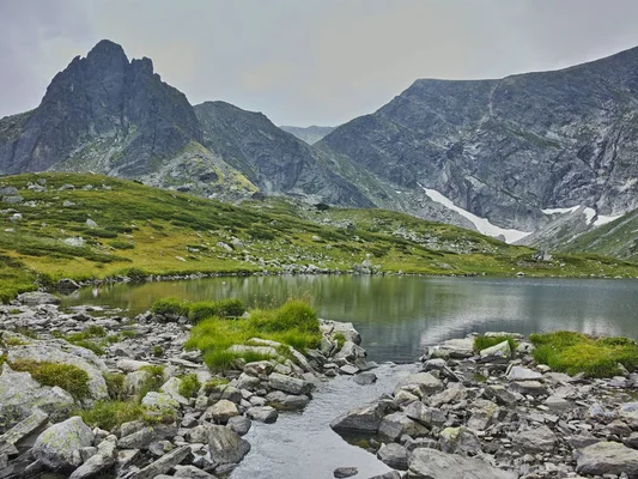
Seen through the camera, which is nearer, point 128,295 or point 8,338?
point 8,338

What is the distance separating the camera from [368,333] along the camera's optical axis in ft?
124

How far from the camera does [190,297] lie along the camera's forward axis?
50.5m

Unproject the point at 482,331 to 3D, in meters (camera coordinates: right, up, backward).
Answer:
(14.99, -8.39, -41.08)

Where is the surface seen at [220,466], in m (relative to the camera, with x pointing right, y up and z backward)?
(-2.74, -6.37, -12.87)

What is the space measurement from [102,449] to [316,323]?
17427 mm

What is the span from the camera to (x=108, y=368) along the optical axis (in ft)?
64.0

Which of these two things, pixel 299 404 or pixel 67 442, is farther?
pixel 299 404

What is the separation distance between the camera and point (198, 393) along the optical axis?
1791cm

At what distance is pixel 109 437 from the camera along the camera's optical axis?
13.3 m

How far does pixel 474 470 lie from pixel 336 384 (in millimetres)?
10453

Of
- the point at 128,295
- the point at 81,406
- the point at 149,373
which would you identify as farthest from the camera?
the point at 128,295

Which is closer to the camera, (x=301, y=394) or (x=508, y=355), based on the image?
(x=301, y=394)

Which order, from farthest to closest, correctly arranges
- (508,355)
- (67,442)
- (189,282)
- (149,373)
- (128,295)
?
(189,282), (128,295), (508,355), (149,373), (67,442)

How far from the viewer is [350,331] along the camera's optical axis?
33.0 metres

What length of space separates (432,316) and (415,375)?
91.9 feet

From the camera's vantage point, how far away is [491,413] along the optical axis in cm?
1662

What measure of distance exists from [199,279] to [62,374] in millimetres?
63595

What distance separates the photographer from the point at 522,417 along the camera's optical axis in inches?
656

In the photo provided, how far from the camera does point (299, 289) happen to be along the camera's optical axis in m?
67.1

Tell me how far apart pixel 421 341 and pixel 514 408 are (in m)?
16.9

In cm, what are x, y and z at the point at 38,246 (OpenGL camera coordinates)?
(-4499, -111, -7480)

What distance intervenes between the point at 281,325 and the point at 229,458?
15091 mm
